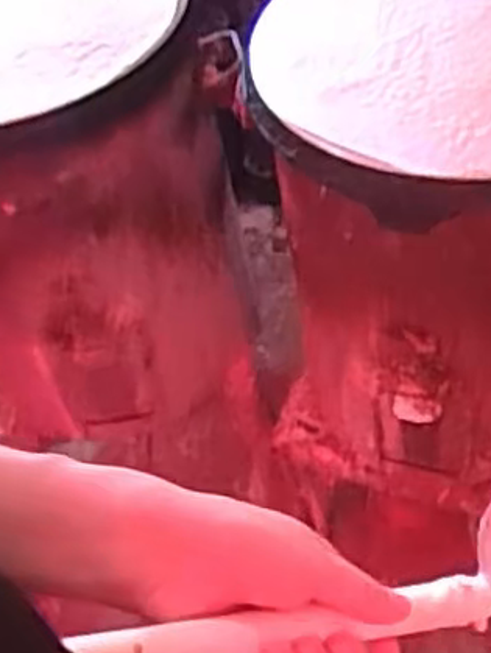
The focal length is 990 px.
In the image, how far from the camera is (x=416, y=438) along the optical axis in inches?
41.72

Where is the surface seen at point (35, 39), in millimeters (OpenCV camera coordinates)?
(-196, -271, 957)

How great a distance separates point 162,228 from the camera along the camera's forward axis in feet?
3.324

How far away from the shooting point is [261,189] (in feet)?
5.982

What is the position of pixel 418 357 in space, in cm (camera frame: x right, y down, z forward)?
(17.3, 3.1, 98.2)

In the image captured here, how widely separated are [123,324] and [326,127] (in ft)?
1.236

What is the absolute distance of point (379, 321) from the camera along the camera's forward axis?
97.0 centimetres

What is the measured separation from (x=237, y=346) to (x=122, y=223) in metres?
0.323

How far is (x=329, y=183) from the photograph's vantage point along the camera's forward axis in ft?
2.702

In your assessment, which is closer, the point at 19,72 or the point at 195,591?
the point at 195,591

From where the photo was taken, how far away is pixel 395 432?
1073mm

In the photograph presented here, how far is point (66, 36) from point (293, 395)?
19.97 inches

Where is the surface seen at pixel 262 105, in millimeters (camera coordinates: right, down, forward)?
(15, -190, 848)

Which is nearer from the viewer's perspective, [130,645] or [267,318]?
[130,645]

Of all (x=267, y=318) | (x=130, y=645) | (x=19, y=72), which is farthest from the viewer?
(x=267, y=318)

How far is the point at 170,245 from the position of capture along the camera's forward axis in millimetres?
1034

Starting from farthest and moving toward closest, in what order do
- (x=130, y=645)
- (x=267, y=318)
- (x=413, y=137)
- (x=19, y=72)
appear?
(x=267, y=318) > (x=19, y=72) > (x=413, y=137) > (x=130, y=645)

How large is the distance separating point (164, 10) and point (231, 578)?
69.7 cm

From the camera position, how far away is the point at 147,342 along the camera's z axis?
1142 millimetres

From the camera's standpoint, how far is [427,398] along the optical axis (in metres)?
1.009

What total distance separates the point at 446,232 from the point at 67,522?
484 millimetres

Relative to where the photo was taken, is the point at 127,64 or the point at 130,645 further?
the point at 127,64

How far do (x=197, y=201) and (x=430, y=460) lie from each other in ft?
1.256
